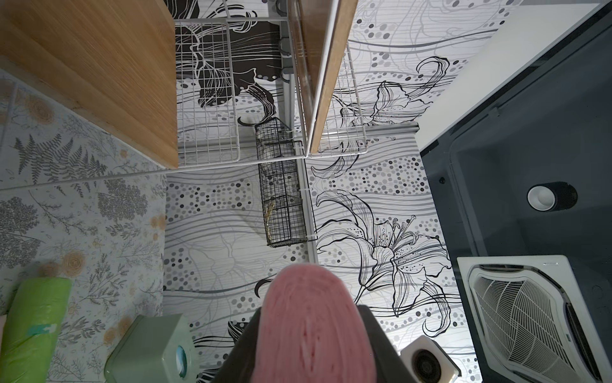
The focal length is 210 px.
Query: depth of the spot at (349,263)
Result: 74.1 cm
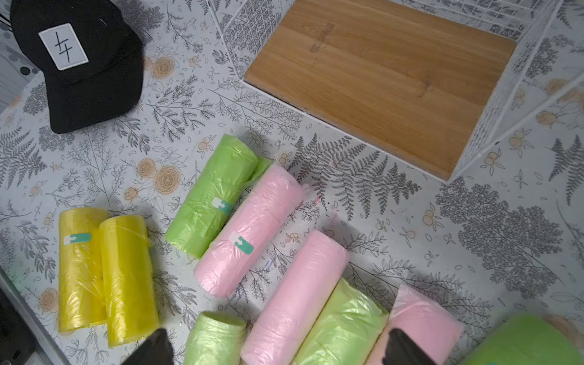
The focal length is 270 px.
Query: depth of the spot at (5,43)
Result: 45.5 cm
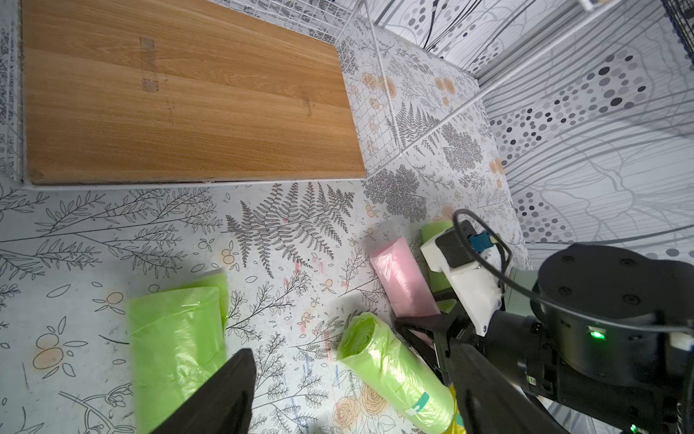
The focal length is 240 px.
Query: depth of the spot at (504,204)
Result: 57.0 cm
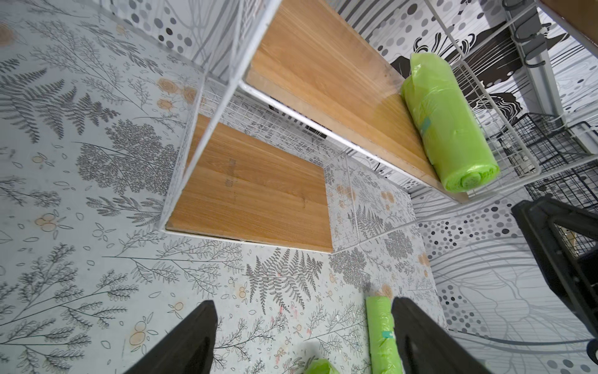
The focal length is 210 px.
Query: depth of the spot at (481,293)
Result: 62.3 cm
